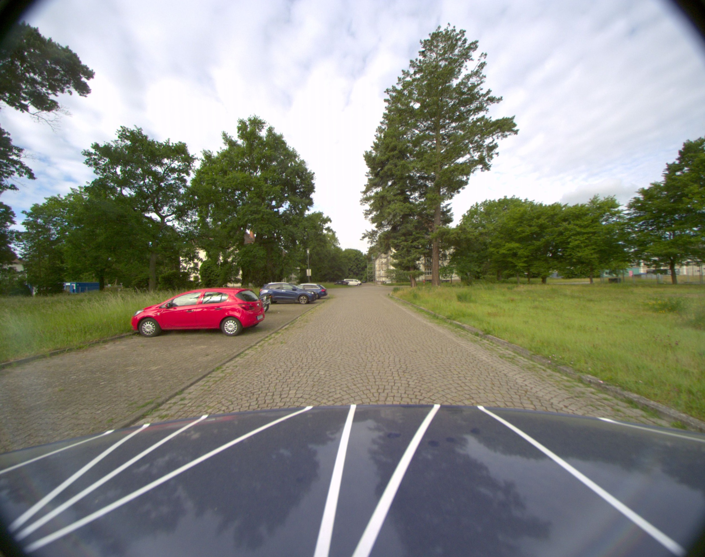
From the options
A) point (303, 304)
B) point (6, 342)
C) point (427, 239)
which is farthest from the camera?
point (427, 239)

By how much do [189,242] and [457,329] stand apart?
3291 centimetres

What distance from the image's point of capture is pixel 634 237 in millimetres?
24584

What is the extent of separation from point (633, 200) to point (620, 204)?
24.6 ft

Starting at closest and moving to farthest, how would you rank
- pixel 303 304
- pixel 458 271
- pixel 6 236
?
pixel 303 304
pixel 458 271
pixel 6 236

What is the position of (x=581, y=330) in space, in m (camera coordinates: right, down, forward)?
(6.30, 1.35, 6.84)

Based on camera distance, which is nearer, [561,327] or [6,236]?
[561,327]

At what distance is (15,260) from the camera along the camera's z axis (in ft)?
110

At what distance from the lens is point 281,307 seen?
16.8m

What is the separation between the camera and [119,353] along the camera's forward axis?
6.38 metres

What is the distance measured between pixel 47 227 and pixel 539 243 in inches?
2609

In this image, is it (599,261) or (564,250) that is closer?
(599,261)

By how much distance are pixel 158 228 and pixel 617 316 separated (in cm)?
3599

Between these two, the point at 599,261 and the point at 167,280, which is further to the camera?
the point at 167,280

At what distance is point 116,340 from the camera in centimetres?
735

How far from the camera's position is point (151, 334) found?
7.49 meters

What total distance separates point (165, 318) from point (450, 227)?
24.7 meters

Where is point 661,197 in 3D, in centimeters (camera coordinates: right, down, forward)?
(2661, -722, 2139)

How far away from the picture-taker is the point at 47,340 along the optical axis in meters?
6.34

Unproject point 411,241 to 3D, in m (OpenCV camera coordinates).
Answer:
(6.48, -4.46, 27.82)

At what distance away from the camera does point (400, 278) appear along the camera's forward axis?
57.8 m

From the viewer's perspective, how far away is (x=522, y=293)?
57.9 ft

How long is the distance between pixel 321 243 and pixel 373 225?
37841mm
